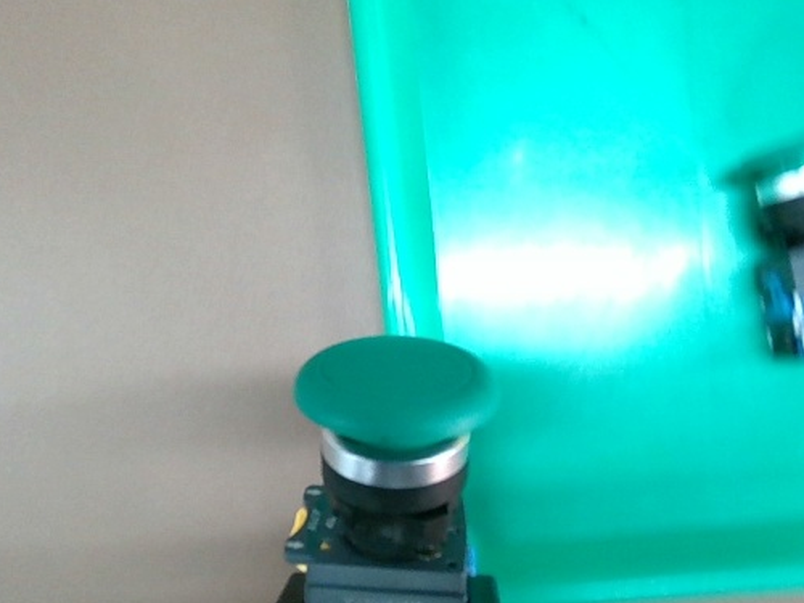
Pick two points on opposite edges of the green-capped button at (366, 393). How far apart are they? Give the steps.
True size ~ 4.0 cm
Edge pixels: (295, 393), (496, 393)
Size in the image = 496 - 295 = 201 px
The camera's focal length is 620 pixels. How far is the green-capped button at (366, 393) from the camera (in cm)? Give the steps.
Distance from the camera = focal length * true size / size in the image = 620 * 4.0 / 201 = 12.3 cm
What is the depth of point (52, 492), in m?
0.273
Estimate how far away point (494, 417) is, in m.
0.258
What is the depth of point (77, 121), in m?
0.259
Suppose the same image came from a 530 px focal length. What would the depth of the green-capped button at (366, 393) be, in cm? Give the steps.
Distance from the camera = focal length * true size / size in the image = 530 * 4.0 / 201 = 10.5 cm
